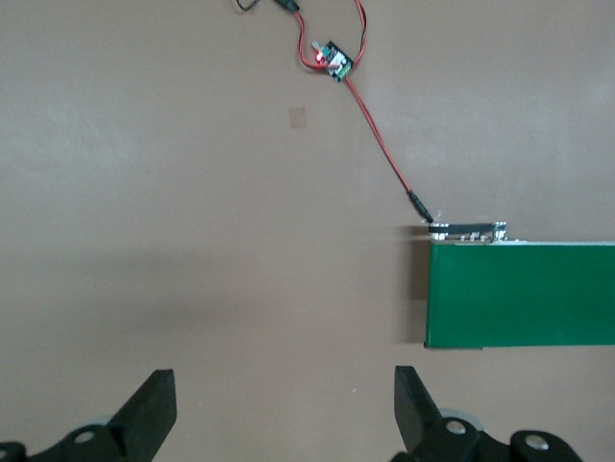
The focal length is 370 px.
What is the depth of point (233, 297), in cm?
58.1
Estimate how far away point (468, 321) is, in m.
0.524
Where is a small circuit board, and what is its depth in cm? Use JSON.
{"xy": [332, 57], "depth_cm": 52.9}
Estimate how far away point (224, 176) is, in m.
0.557
